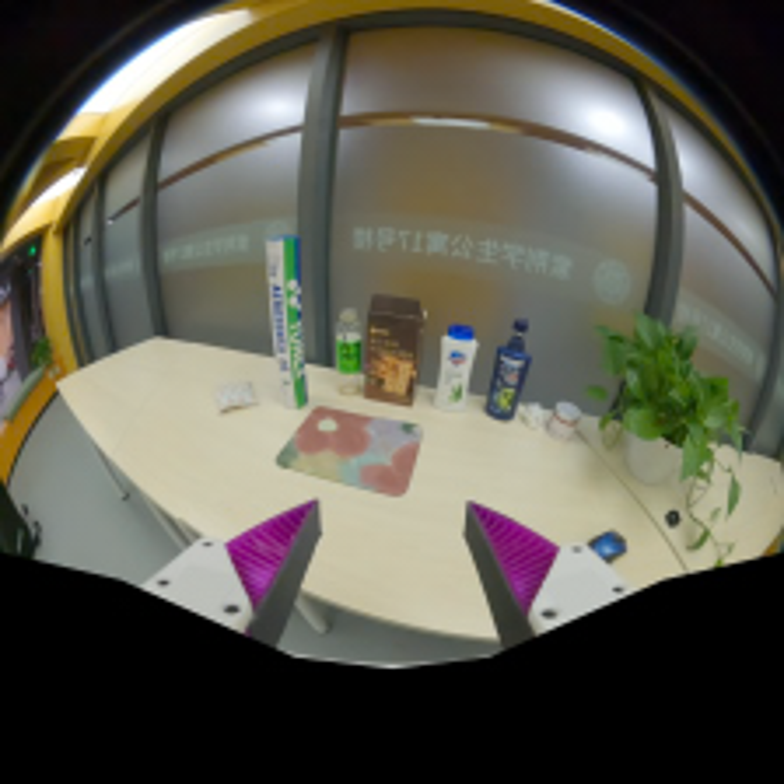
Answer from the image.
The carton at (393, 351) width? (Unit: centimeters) Around 10.9 centimeters, I'd say.
